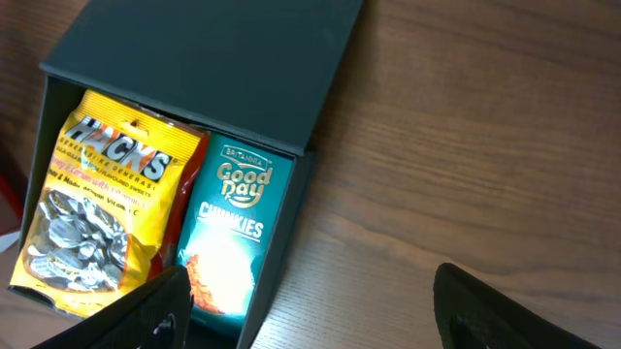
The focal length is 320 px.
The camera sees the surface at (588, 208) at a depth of 24.7 centimetres.
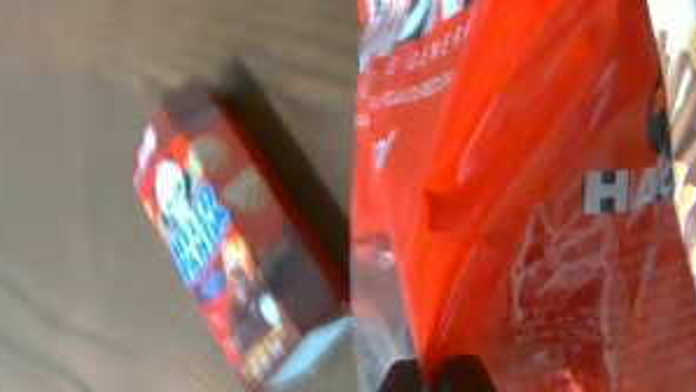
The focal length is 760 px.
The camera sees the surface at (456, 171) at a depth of 9.4 centimetres.
